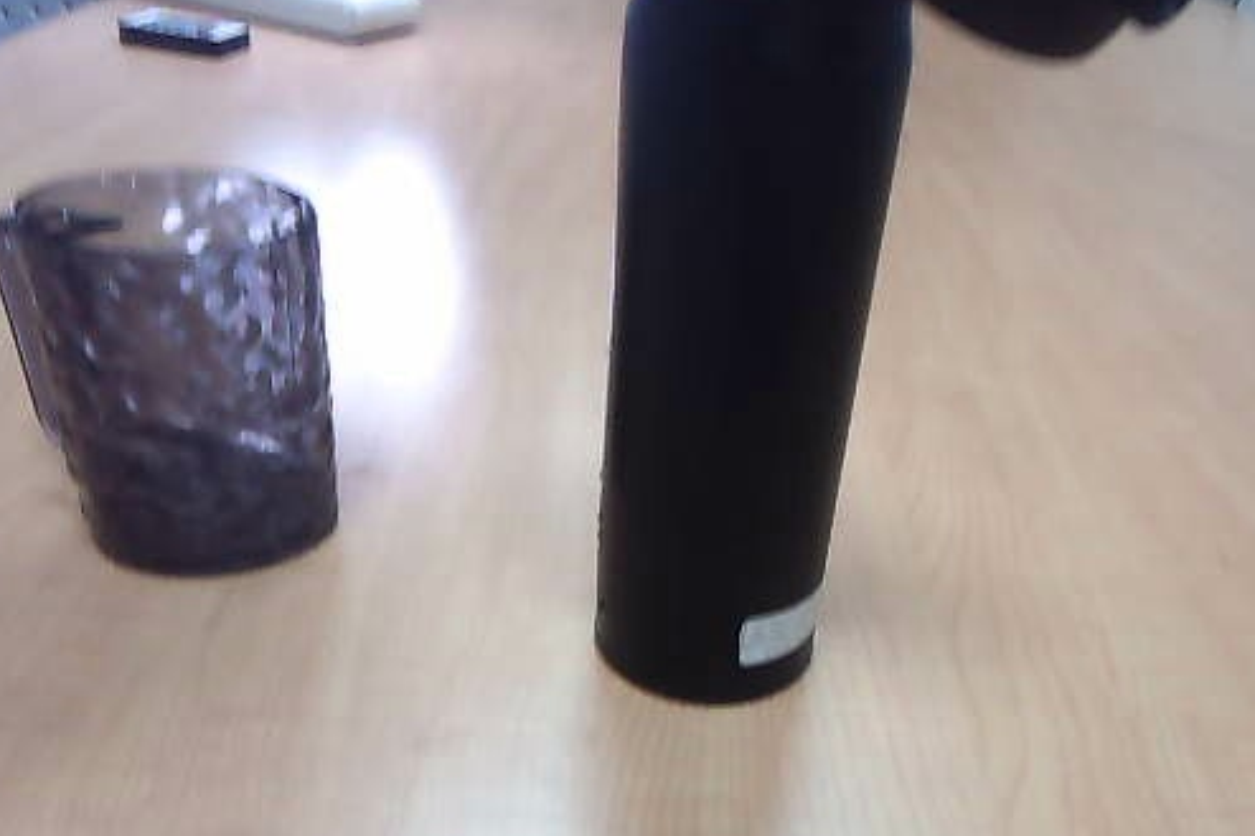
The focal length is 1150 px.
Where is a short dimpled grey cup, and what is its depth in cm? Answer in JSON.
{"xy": [186, 374], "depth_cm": 30.6}
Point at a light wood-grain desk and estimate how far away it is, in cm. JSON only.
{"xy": [1157, 730], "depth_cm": 32.9}
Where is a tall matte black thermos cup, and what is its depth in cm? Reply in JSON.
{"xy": [750, 346], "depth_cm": 26.0}
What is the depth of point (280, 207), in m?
0.34
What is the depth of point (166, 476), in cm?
32.0
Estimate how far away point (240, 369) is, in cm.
31.3
